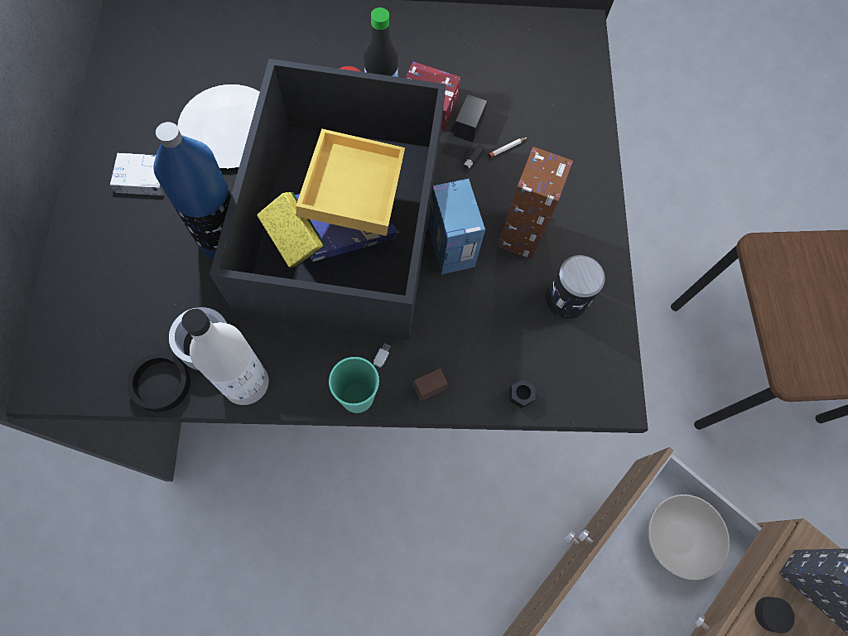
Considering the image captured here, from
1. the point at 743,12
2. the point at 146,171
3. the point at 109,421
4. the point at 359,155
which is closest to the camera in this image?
the point at 359,155

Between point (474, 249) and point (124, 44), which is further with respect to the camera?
point (124, 44)

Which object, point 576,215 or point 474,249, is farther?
point 576,215

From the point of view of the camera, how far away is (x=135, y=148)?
4.032 ft

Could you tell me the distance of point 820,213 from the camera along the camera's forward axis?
226.0 centimetres

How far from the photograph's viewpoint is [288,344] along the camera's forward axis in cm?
111.3

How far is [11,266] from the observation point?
105.4 cm

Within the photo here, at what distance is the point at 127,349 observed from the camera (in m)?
1.10

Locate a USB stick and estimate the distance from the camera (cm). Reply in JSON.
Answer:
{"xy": [382, 355], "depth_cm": 110.4}

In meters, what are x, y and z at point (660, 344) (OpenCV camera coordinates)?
(0.741, 0.082, 2.068)

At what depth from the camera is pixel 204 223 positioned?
1033 mm

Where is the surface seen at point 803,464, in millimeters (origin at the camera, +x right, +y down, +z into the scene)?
(1127, 434, 1958)

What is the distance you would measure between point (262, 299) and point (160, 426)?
894 mm

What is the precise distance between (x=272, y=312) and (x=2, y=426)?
4.226 feet

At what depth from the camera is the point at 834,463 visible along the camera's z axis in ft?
6.44

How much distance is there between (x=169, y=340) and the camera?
1.05 metres

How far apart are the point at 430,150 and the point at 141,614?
146.1cm

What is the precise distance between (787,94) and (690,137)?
438 mm
